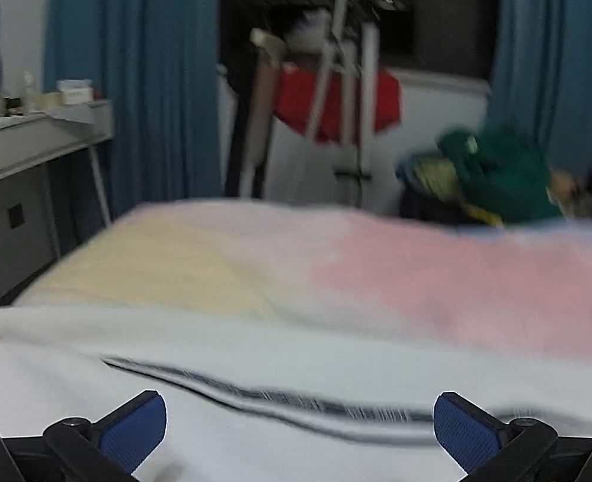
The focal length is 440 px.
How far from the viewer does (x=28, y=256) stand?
1841mm

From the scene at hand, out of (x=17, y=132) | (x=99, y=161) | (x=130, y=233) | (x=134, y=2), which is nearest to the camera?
(x=130, y=233)

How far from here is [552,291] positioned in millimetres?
463

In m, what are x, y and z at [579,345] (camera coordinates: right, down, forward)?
(0.290, 0.099, 0.378)

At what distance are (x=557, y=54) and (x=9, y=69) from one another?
7.343 feet

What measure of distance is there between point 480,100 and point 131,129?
1456 millimetres

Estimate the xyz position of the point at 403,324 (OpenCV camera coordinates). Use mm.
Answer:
(98, 76, 395)

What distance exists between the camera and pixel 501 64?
1510mm

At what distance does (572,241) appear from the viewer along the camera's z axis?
54.7 cm

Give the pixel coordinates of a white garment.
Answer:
(238, 447)

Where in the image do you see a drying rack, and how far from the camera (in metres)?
[344, 72], 1.276 metres

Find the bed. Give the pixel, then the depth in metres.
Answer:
(355,269), 0.461 metres

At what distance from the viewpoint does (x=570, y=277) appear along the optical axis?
486 mm

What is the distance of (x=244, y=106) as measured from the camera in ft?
3.27

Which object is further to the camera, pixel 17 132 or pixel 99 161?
pixel 99 161

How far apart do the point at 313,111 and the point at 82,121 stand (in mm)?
926

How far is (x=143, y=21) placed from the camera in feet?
5.40

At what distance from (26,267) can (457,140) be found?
191.3 cm

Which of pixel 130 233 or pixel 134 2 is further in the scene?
pixel 134 2

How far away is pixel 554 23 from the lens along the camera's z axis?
138.4 cm
